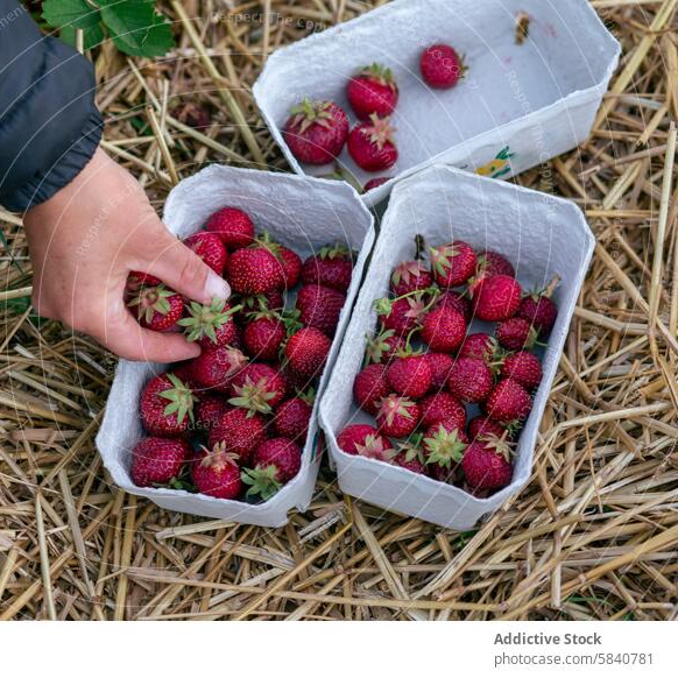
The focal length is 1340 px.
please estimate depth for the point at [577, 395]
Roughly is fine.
The depth is 71 centimetres.

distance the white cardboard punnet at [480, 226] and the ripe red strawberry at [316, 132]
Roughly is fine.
I get 11 centimetres.

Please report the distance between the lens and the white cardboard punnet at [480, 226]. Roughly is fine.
Roughly 72 centimetres from the viewpoint.

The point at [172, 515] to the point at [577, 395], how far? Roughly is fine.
About 22 centimetres, straight-line.

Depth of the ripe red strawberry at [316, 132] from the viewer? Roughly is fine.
Approximately 75 centimetres.

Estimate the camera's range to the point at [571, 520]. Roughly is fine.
About 67 centimetres from the camera.

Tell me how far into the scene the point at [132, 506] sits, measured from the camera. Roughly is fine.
Close to 70 centimetres.

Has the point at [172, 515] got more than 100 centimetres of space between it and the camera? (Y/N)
N

